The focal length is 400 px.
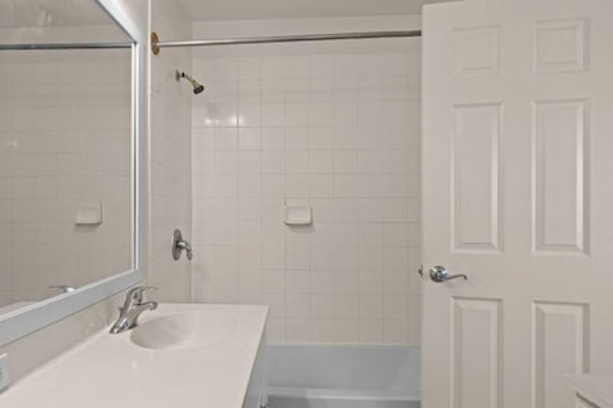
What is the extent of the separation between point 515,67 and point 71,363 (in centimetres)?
187

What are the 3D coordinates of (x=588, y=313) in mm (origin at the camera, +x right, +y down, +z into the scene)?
(1112, 439, 1644)

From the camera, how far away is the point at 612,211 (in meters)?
1.64

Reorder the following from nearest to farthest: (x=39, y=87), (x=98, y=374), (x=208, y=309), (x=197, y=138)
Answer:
(x=98, y=374)
(x=39, y=87)
(x=208, y=309)
(x=197, y=138)

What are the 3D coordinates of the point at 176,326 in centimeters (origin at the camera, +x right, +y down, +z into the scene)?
(-48, 45, 140)

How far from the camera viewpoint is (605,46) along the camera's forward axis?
168 centimetres

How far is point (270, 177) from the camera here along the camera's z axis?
105 inches

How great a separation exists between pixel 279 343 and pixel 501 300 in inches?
57.2

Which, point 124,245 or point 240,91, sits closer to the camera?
point 124,245

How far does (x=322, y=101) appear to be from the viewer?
2.70 meters

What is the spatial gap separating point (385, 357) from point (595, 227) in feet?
4.70

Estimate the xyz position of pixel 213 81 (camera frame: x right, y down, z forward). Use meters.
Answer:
(-0.64, -0.82, 2.69)

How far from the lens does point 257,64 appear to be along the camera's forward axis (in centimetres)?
270

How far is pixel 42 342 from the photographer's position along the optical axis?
893mm

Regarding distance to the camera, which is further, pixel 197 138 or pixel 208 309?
pixel 197 138

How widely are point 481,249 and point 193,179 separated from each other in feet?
5.91

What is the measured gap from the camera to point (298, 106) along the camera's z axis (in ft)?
8.83

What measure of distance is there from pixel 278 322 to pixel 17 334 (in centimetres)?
195

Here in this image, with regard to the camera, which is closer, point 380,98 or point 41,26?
point 41,26

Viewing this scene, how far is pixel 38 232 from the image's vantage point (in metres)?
1.00

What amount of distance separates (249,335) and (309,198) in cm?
158

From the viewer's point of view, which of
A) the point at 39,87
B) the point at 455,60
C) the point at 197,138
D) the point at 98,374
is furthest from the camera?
the point at 197,138

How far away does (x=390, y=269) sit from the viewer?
265 centimetres
